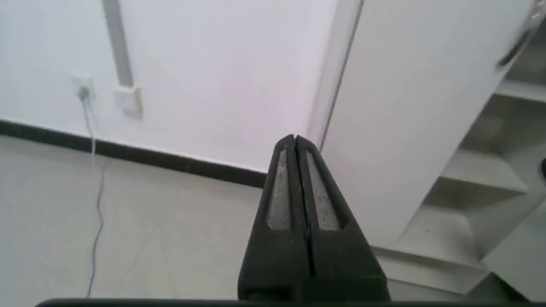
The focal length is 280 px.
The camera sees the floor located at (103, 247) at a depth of 82.4 centimeters.
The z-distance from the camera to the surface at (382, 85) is 50.4 centimeters.
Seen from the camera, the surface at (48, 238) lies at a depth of 82.5 centimeters.
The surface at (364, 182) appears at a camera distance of 64.4 centimeters.
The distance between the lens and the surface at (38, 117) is 102.6 centimeters.
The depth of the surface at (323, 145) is 58.9 centimeters.
